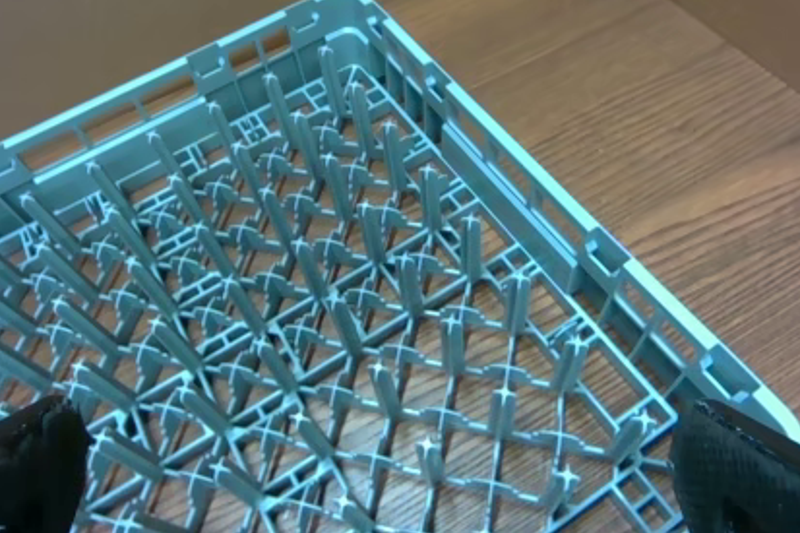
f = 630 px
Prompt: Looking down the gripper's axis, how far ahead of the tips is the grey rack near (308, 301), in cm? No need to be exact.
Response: Around 34 cm to go.

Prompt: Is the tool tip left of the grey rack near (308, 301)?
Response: no

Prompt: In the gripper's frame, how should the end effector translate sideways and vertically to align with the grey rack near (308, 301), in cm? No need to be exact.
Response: It's 6 cm left and 20 cm down in the gripper's frame.

